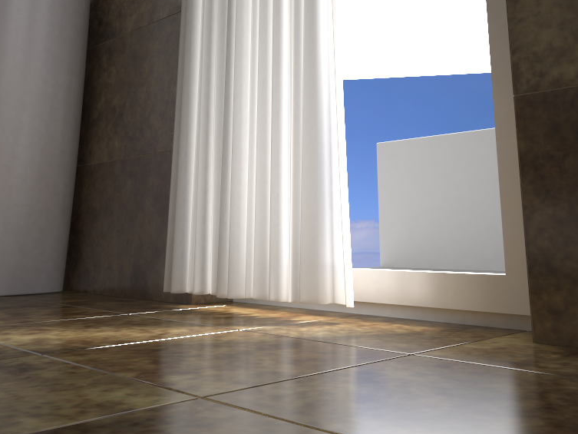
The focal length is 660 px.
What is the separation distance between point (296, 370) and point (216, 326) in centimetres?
41

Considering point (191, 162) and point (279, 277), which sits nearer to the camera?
point (279, 277)

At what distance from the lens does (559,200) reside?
3.12 ft

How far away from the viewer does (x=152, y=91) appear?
171 cm

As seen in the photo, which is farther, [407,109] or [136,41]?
[407,109]

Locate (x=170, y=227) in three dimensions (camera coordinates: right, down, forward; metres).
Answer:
(-0.27, 0.02, 1.52)

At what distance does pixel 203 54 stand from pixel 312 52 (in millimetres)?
347

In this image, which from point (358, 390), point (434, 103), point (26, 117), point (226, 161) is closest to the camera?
point (358, 390)

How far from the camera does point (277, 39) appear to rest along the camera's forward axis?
51.6 inches

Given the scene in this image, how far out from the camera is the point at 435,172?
13.5 feet

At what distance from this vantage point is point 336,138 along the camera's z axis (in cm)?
125

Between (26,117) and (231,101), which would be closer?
(231,101)

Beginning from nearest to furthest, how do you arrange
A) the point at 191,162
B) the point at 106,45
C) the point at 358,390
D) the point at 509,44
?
the point at 358,390 → the point at 509,44 → the point at 191,162 → the point at 106,45

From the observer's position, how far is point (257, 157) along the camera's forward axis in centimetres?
133

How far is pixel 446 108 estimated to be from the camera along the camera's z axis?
50.3ft

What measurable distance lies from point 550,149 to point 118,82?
126 centimetres

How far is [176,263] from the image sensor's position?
1485 millimetres

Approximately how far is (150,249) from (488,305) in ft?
2.83

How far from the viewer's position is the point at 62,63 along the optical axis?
178cm

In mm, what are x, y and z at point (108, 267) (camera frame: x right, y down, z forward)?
(-478, 129, 1816)

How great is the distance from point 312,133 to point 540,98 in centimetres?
41

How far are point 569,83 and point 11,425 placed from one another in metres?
0.81

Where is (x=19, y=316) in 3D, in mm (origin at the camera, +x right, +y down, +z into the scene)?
(-511, 184, 1316)
